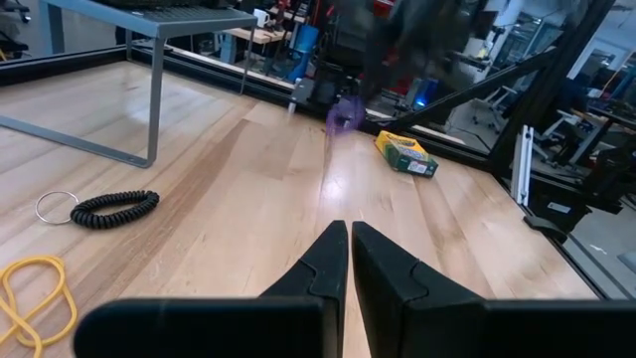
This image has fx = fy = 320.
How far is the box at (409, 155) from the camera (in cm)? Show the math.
Real span ≈ 10.2 cm
Opposite edges: (377, 147), (436, 163)
Span in pixels = √((436 - 377)² + (163 - 147)²) = 61 px
Distance from the camera = focal length × real span / span in pixels = 320 × 10.2 / 61 = 53.5 cm
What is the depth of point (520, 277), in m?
0.35
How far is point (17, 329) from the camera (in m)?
0.17
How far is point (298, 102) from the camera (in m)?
0.58
